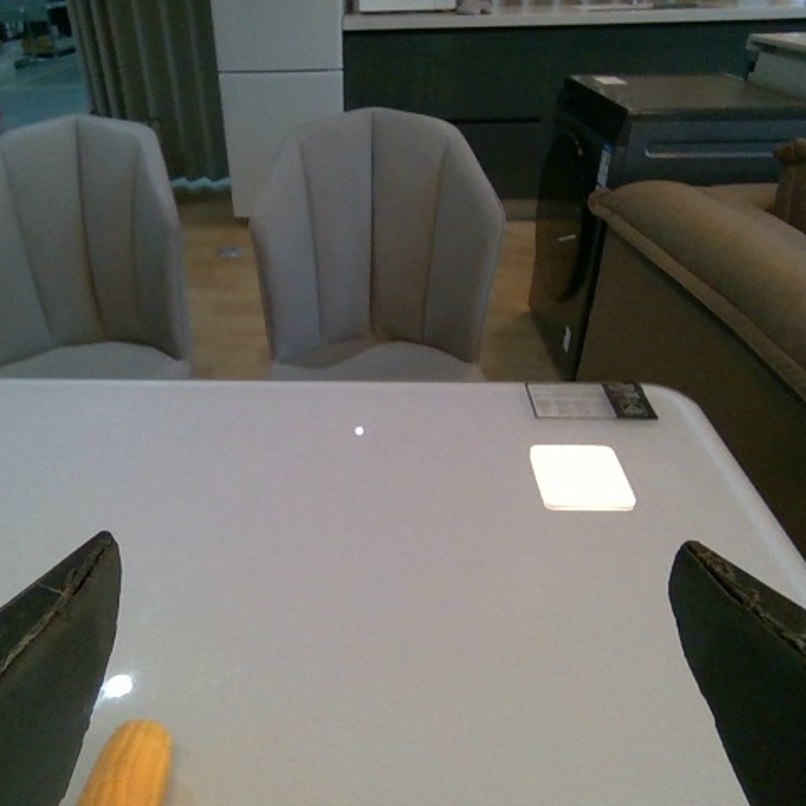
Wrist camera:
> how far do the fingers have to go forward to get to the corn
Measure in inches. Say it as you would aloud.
Six inches
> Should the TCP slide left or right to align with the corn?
Left
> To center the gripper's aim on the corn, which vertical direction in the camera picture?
Down
